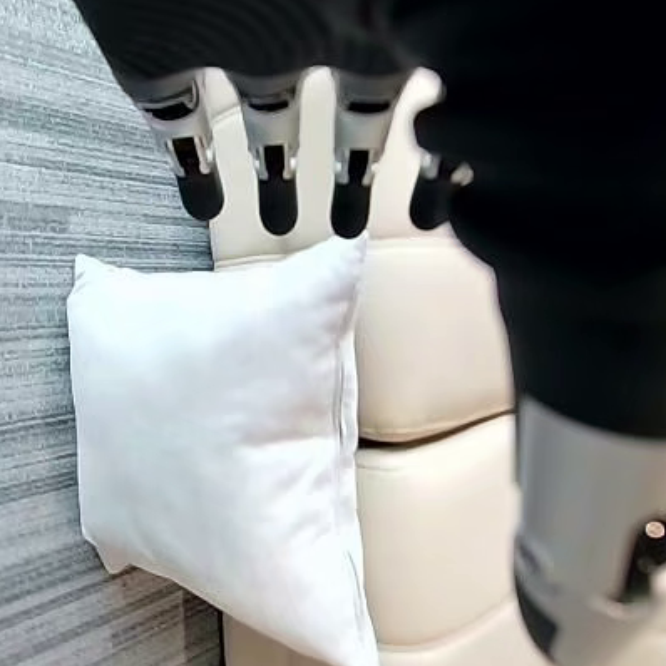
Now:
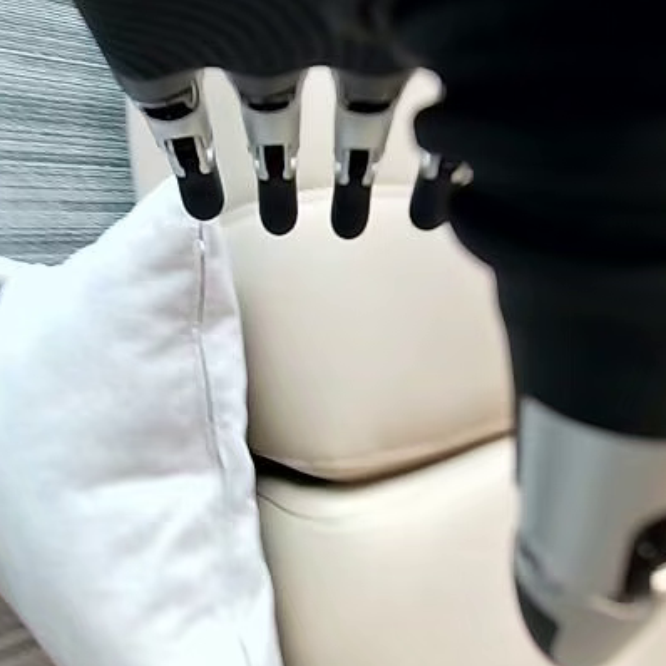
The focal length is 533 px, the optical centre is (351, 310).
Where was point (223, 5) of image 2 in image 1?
on the gripper
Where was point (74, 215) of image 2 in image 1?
[152, 227]
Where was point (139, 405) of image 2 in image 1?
[290, 383]
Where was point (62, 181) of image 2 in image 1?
[146, 198]
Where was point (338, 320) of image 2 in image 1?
[413, 331]
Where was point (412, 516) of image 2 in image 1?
[447, 477]
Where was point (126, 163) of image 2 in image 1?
hidden
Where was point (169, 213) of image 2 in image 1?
[330, 251]
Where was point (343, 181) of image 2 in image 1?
on the gripper
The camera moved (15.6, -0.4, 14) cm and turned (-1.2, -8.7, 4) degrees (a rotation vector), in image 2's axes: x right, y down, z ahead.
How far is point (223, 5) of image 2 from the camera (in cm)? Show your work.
In image 1: it moves with the camera, so can't triangulate
Depth by eye ≈ 8.3 cm
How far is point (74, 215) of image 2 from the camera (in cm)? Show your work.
In image 1: (152, 227)
Lens distortion: small
With the camera's turn undone = (152, 227) rotated by (1.2, 8.7, -4) degrees = (234, 230)
Disparity in x = 234 - 74 = 160 px
Pixels from centre = 234 - 351 = -117 px
Depth = (focal length · move right - pixels from centre · move ahead) / disparity = (533 · 15.6 - (-117) · 14) / 160 = (8314.8 - (-1638)) / 160 = 9952.8 / 160 = 62.2 cm
